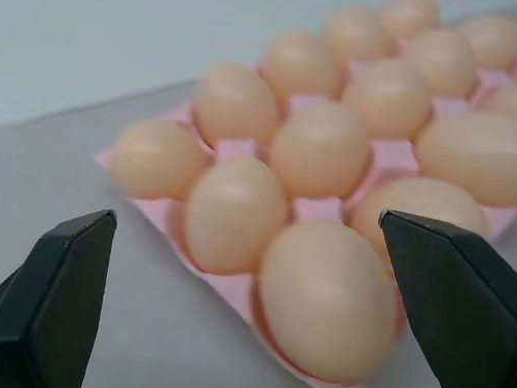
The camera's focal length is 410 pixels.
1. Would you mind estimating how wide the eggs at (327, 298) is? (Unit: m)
0.039 m
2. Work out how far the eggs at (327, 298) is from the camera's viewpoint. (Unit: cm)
11.3 cm
